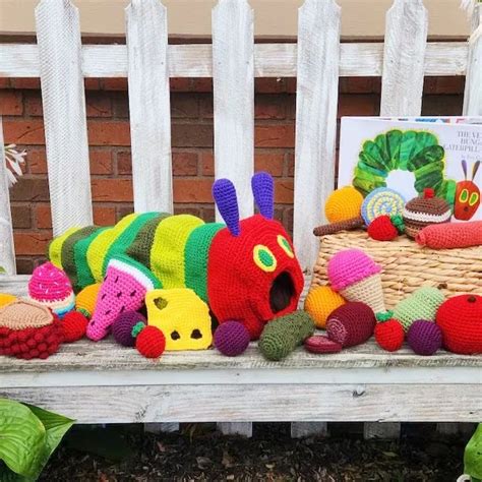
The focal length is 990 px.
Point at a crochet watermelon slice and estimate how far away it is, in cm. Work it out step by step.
Pixel: (120, 293)
Edges: (89, 338), (139, 263)
Apparent size = sqrt((139 - 89)^2 + (338 - 263)^2) = 90 px
True size ≈ 16.3 cm
Depth = focal length * true size / apparent size = 990 * 16.3 / 90 = 179.3 cm
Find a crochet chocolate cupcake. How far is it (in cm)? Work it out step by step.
Pixel: (425, 213)
Edges: (405, 224), (445, 201)
Apparent size = sqrt((445 - 405)^2 + (224 - 201)^2) = 46 px
True size ≈ 8.7 cm
Depth = focal length * true size / apparent size = 990 * 8.7 / 46 = 187.2 cm
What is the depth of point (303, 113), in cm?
217.1
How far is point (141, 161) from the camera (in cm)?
220.2
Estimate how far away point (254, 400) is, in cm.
175.4
